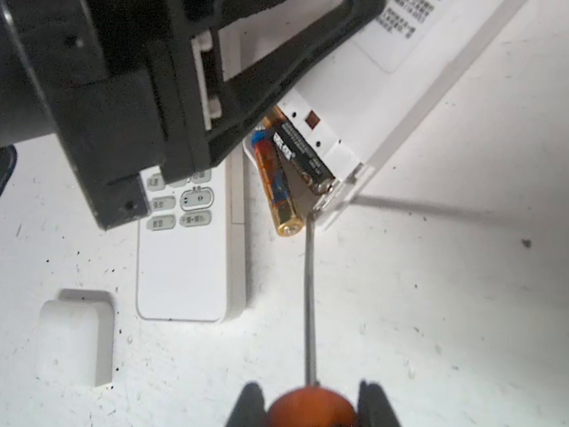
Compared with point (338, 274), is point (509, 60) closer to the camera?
yes
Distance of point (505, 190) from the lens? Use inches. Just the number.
5.3
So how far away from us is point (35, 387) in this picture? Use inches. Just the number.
10.9
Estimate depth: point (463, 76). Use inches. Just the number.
5.6
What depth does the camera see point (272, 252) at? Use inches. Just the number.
7.3
